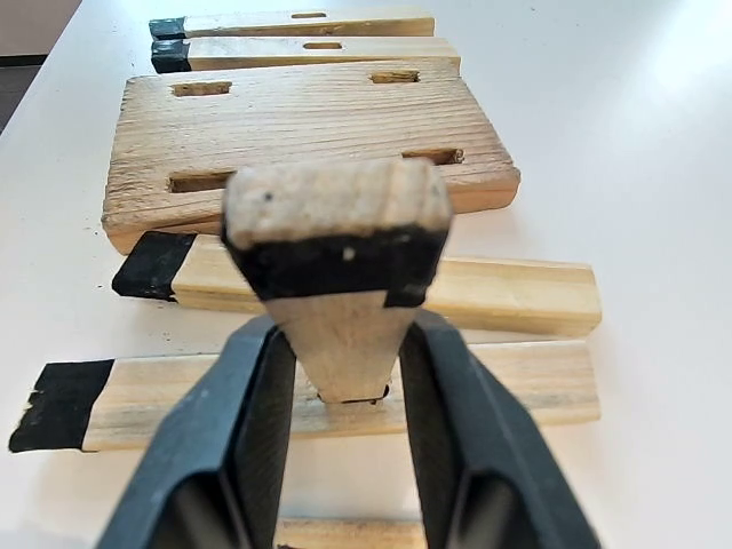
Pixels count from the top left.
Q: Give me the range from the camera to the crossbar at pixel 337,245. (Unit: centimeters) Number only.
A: 5.4
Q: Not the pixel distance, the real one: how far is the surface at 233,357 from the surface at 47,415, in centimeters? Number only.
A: 9.9
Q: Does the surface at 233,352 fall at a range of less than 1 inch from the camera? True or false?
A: False
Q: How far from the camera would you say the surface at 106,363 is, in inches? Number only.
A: 5.0
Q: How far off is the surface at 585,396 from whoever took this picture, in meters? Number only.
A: 0.122
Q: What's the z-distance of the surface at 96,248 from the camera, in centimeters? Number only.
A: 17.1
